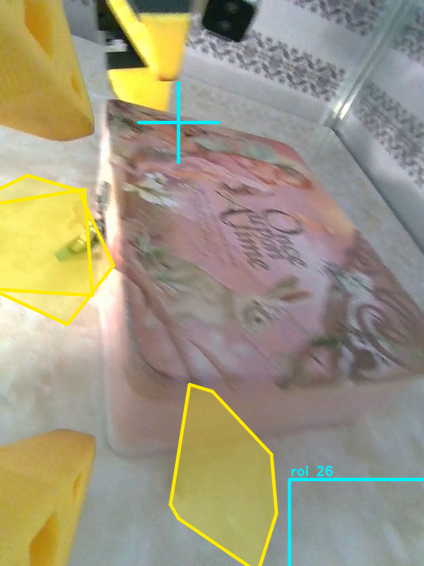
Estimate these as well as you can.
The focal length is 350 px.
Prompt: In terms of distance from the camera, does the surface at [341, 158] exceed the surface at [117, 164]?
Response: Yep

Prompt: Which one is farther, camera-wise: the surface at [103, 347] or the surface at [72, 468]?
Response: My answer is the surface at [103, 347].

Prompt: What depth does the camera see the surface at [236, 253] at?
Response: The depth is 18.7 cm.

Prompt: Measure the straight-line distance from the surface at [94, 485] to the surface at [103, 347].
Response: About 7.4 cm apart.

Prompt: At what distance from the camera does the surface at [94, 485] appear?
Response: 16.6 cm.

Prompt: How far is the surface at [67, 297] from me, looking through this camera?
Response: I'd estimate 23.4 cm.

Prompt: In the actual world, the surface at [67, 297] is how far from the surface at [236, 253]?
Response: roughly 12.3 cm

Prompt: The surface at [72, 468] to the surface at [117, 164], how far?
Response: 17.5 cm or so.

